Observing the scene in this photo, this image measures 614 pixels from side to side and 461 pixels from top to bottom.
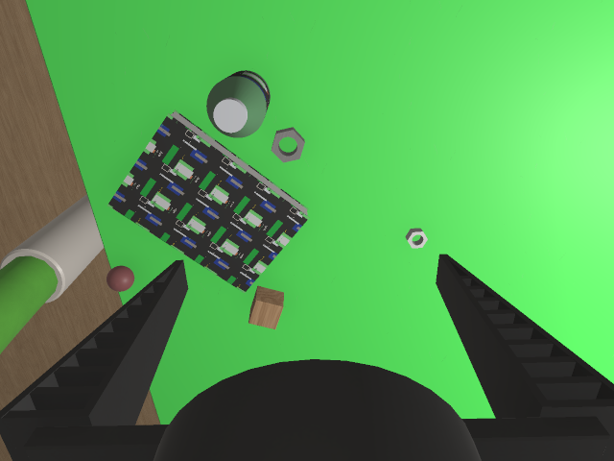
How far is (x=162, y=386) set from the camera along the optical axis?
0.727 metres

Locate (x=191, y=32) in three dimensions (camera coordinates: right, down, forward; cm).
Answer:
(-13.7, -23.5, 51.1)

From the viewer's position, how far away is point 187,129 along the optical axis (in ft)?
1.722

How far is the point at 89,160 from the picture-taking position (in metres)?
0.569

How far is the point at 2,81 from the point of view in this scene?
138.1 centimetres

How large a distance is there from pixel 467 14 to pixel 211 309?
53.3 centimetres

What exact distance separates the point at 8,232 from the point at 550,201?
5.744 feet

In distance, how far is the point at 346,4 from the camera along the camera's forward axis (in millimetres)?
505

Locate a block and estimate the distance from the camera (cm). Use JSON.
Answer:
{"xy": [267, 307], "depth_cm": 62.2}

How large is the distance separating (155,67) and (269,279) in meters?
0.327

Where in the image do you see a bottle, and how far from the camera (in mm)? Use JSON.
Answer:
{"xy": [239, 104], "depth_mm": 390}

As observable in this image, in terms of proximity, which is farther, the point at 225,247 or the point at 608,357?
the point at 608,357

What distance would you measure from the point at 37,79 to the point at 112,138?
1090mm

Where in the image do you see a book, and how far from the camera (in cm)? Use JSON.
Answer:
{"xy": [208, 203], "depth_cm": 56.4}

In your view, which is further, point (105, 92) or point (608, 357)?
point (608, 357)

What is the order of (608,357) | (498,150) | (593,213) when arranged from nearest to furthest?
(498,150), (593,213), (608,357)

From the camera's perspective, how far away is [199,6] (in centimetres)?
50.1

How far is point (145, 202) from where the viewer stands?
560mm

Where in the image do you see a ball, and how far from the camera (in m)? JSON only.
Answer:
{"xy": [120, 279], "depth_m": 0.603}

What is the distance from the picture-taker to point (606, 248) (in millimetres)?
649

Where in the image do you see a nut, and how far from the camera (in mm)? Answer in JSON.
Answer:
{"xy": [285, 155], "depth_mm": 557}

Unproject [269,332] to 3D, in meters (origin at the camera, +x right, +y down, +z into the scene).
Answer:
(-0.061, 0.164, 0.690)
